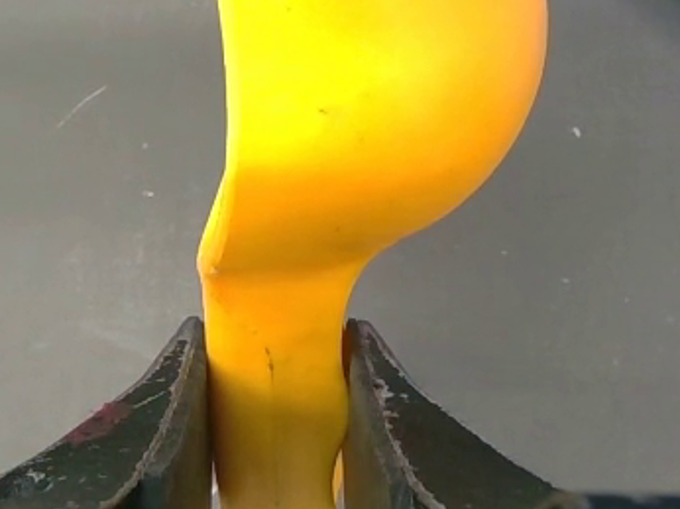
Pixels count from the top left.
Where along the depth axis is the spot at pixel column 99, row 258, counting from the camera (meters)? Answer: 0.329 meters.
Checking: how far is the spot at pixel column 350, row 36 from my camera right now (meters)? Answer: 0.078 meters.
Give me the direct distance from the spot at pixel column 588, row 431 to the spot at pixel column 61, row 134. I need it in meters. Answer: 0.258 meters.
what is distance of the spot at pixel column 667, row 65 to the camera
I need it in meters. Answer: 0.333 meters.
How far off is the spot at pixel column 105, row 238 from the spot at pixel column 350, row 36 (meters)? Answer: 0.272 meters.
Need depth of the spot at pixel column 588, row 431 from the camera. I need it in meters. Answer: 0.324 meters.
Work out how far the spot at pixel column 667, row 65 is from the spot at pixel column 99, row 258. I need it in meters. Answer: 0.258 meters.
